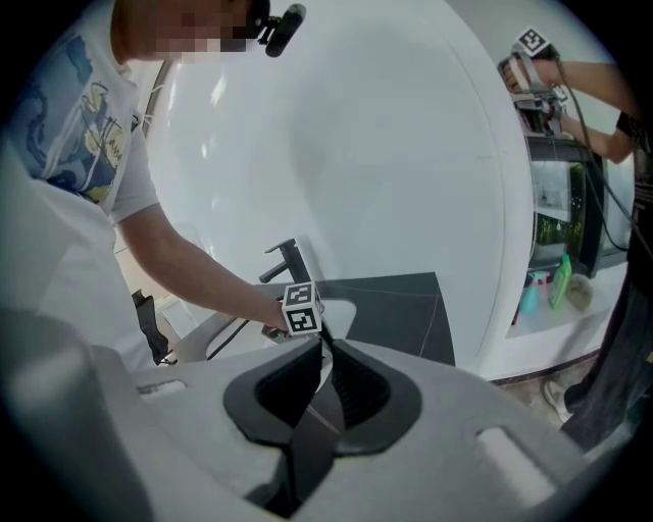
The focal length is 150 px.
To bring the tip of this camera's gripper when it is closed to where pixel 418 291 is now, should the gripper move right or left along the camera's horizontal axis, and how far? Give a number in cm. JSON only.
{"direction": "right", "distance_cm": 21.9}

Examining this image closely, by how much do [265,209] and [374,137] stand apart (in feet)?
1.374

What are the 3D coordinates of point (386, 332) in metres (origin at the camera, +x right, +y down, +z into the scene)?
(0.107, 0.131, 0.257)

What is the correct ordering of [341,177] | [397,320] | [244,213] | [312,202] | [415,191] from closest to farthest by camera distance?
1. [397,320]
2. [415,191]
3. [341,177]
4. [312,202]
5. [244,213]

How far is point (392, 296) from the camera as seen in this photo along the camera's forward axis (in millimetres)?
344

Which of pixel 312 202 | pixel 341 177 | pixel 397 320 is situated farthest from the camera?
pixel 312 202

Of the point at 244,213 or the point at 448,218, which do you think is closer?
the point at 448,218

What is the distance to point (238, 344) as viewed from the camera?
1.357 feet

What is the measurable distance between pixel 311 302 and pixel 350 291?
18.0cm

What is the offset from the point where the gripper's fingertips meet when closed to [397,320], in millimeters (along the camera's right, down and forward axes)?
(142, 63, 166)

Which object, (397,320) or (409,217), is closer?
(397,320)

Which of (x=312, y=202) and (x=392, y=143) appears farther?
(x=312, y=202)

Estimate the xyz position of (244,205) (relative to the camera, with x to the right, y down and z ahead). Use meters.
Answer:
(-0.335, -0.224, 0.560)

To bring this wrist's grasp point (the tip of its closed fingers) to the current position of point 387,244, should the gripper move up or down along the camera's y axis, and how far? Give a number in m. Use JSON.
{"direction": "up", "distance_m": 0.099}

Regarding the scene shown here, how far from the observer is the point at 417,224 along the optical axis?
1.160 feet

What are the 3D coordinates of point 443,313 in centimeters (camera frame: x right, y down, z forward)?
(21.4, 9.8, 23.9)

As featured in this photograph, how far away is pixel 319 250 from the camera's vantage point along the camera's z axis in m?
0.504

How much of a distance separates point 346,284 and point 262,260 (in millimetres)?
392

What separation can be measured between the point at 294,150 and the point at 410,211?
14.53 inches

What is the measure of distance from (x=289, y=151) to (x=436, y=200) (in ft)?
1.401

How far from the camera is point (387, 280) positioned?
1.354 ft

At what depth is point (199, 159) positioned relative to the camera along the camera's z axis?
0.566 metres

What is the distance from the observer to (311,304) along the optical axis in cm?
27.6

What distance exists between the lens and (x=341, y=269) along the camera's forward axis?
1.639ft

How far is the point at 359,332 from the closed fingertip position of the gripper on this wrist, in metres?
0.206

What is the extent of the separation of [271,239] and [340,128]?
0.431 meters

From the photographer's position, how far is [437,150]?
10.42 inches
